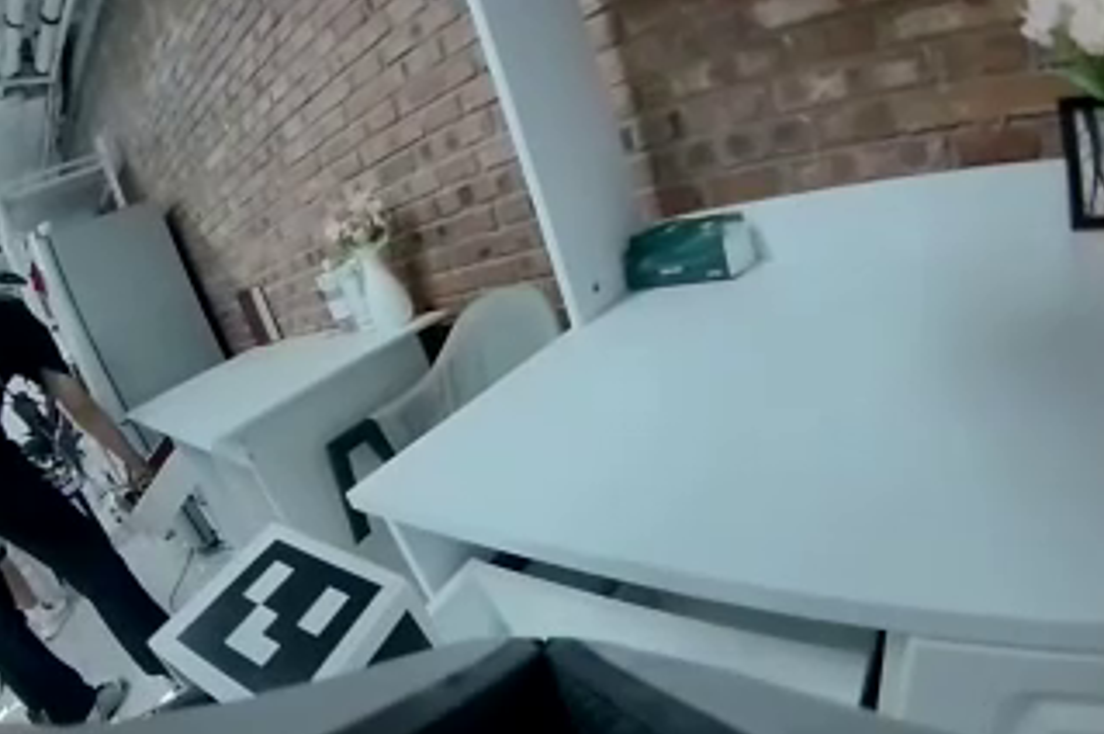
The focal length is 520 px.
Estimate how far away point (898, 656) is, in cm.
19.2
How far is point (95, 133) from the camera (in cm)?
225.4
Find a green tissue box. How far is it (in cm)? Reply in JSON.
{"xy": [707, 247], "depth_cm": 65.7}
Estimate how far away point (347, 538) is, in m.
1.02
